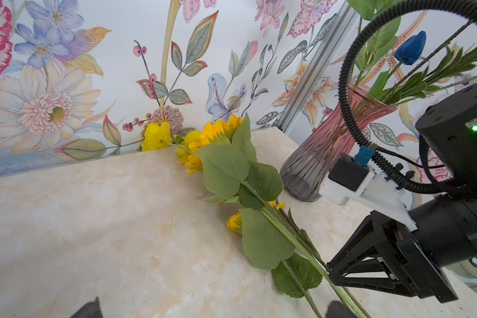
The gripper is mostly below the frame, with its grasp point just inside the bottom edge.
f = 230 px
The yellow flowers at (x=210, y=134) lie at roughly 33 cm from the camera.
